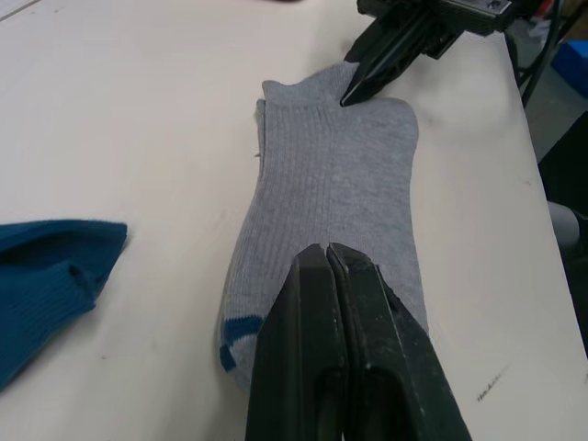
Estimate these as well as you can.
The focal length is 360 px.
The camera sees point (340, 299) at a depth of 6.8 cm.
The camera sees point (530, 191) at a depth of 21.0 cm.
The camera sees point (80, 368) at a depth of 12.7 cm.
